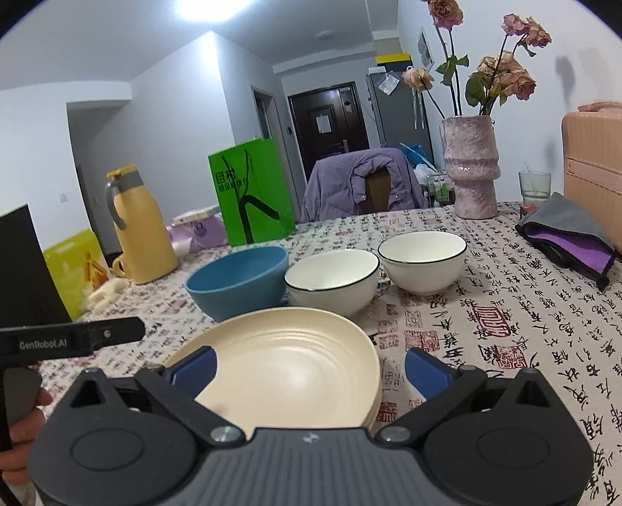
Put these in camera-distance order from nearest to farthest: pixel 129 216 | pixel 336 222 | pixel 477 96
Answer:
pixel 477 96 → pixel 129 216 → pixel 336 222

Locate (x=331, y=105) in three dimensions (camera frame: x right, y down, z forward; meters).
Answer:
(0.338, -3.040, 4.341)

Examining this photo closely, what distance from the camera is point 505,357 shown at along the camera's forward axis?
218 mm

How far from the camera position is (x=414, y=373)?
0.115 m

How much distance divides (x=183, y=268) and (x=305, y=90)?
4.862m

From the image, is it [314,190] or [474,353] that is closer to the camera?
[474,353]

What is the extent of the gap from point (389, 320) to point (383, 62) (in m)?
3.451

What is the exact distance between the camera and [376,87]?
2600 millimetres

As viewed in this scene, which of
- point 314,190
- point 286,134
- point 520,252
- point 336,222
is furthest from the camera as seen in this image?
point 286,134

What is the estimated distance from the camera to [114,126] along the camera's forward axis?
2850 millimetres

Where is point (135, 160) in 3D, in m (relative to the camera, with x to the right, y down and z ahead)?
(-2.293, -1.560, 3.013)

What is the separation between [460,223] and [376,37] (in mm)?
3823

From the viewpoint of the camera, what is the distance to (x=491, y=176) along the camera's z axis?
1.730 ft

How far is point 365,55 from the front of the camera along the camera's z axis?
365.9cm

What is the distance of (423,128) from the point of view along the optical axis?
2.669 m

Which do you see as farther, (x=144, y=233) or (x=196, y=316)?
(x=144, y=233)

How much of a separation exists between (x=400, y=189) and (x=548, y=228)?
94.4 centimetres

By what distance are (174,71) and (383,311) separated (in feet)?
12.081

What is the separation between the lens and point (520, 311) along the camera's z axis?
265mm

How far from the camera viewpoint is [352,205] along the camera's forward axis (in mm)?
1331

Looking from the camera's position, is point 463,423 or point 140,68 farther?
point 140,68

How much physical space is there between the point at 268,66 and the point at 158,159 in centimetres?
251.5

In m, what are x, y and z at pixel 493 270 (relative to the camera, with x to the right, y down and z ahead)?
(0.266, -0.015, 0.363)
